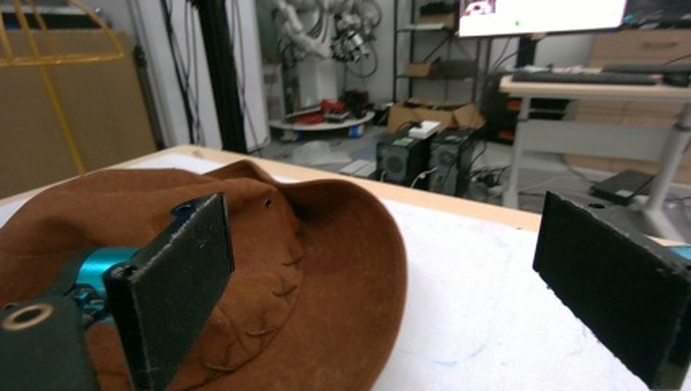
Input: Is pixel (558,163) less than 6 metres away from where the picture was taken? True or false?
Output: True
Input: Find the depth of pixel (137,111). Give it in metres. Reply in plain English.
Output: Estimated at 1.910 metres.
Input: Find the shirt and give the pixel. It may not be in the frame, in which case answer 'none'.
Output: none
